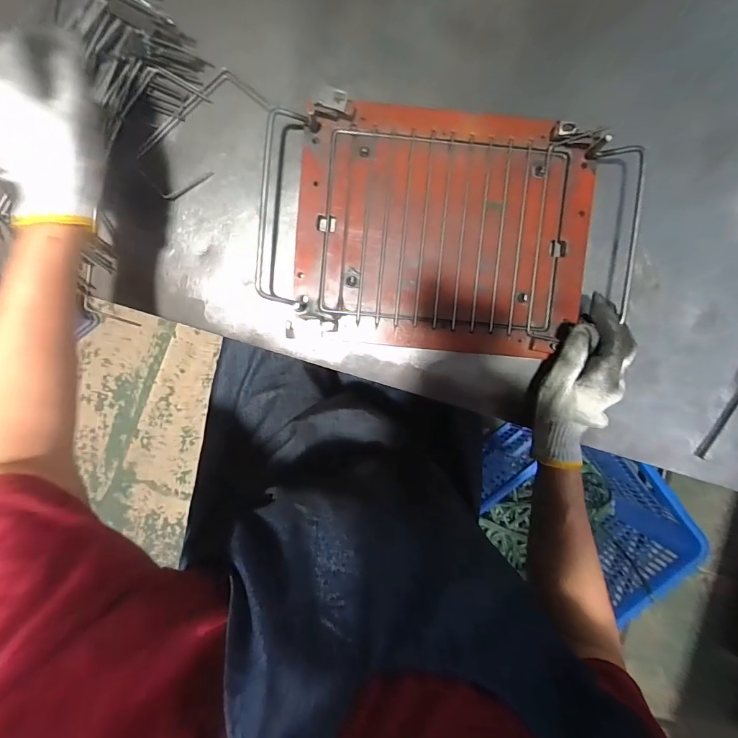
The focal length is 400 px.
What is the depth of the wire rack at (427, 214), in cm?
41.5
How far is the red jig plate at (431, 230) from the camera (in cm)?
41.8
